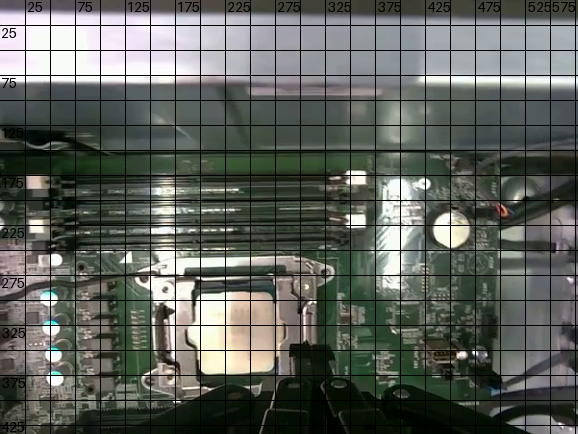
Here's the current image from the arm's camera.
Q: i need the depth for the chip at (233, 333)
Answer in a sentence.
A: The z-distance from the camera to the chip at (233, 333) is 18.5 centimetres.
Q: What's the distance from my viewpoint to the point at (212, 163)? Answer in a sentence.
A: The camera sees the point at (212, 163) at a depth of 18.3 centimetres.
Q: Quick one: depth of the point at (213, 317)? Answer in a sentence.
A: In camera coordinates, the point at (213, 317) has a depth of 18.3 centimetres.
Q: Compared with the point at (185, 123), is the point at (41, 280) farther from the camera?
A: yes
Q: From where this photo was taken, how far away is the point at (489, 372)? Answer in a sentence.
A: The distance between the lens and the point at (489, 372) is 19.8 centimetres.
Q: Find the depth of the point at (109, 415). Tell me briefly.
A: The point at (109, 415) sits 19.1 centimetres from the camera.
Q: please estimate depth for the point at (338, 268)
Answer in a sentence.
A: As far as I can tell, the point at (338, 268) is 19.4 centimetres from the camera.
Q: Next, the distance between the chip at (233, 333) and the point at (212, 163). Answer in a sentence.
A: Between the chip at (233, 333) and the point at (212, 163), the distance is 8.8 centimetres.
